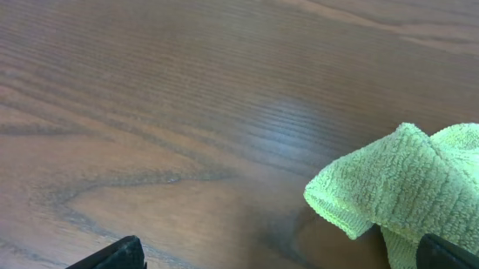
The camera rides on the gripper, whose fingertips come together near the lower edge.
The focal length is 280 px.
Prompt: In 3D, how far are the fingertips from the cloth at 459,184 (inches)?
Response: 3.5 inches

